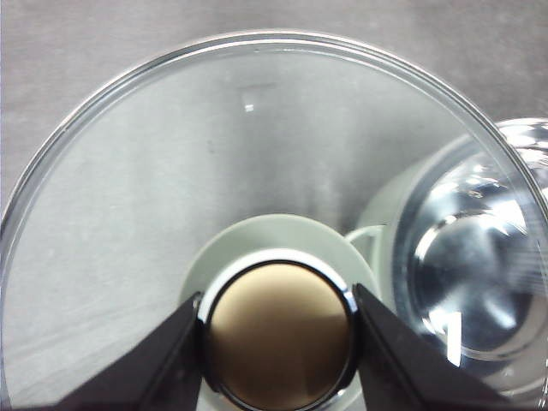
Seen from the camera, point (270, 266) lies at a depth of 0.102 m.
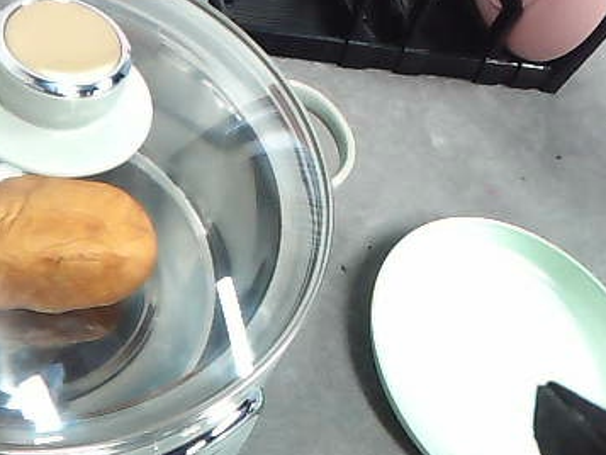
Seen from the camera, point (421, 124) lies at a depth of 0.613 m.
